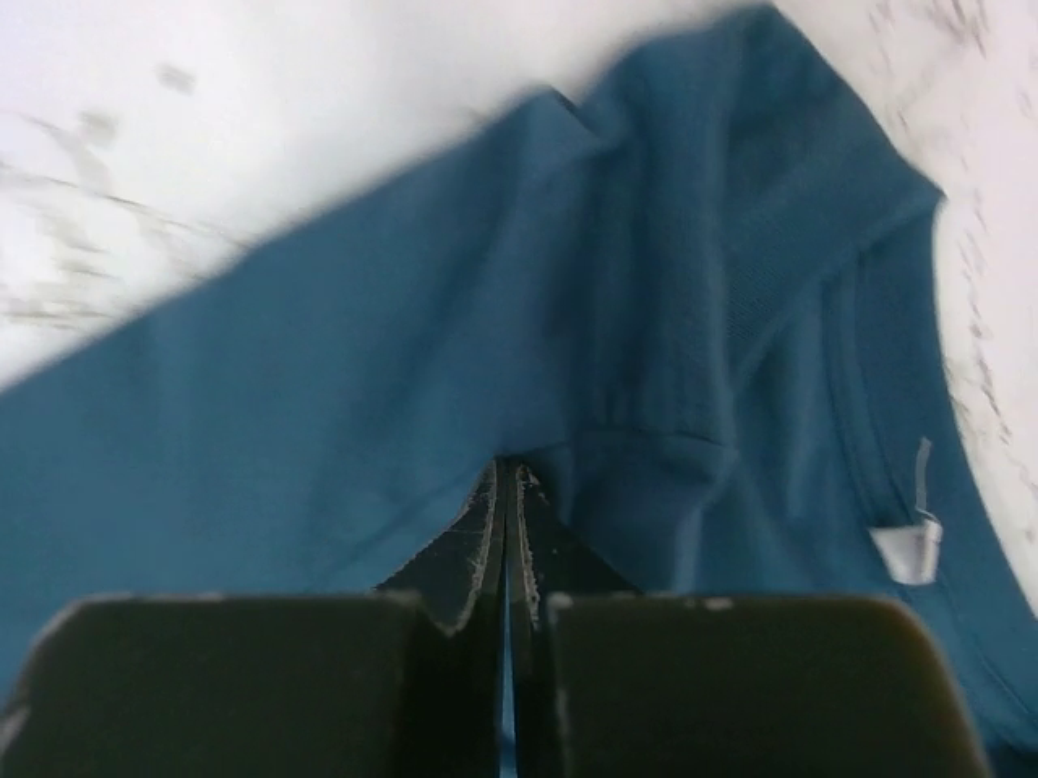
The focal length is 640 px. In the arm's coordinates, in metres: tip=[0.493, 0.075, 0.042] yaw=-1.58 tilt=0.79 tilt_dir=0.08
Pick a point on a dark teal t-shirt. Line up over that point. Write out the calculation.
Dark teal t-shirt: at (654, 290)
Where the gripper would land: (513, 466)
Gap right in the image ≈ 0.035 m
Gap up in the image ≈ 0.043 m
Image right, in the arm's axes = (cos(yaw), sin(yaw)) = (cos(-1.58), sin(-1.58)) = (-0.009, -1.000)
Image up, in the arm's axes = (-sin(yaw), cos(yaw)) = (1.000, -0.009)
Move = gap right × image right + gap up × image up = 0.035 × (-0.009, -1.000) + 0.043 × (1.000, -0.009) = (0.043, -0.035) m
Target = tip + move = (0.493, 0.075) + (0.043, -0.035) = (0.536, 0.040) m
Length of the move = √(0.043² + (-0.035)²) = 0.055 m
Lined up before moving (within 0.02 m)? 0.055 ≥ 0.02, so no
